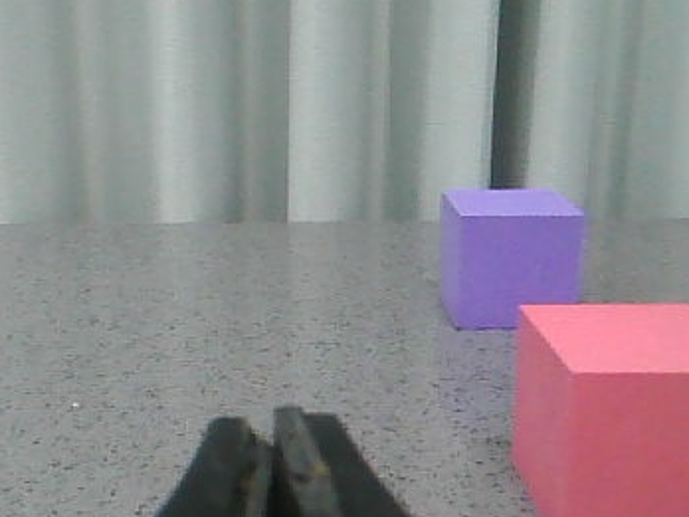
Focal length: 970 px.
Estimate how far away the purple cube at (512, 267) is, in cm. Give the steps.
Actual span ≈ 7.3 cm
Edge pixels: (512, 191), (512, 327)
Apparent span = 327 - 191 = 136 px
Distance = focal length × actual span / apparent span = 970 × 7.3 / 136 = 52.1 cm
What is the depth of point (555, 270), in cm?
48.6
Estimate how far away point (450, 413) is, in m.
0.402
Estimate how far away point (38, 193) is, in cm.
73.1
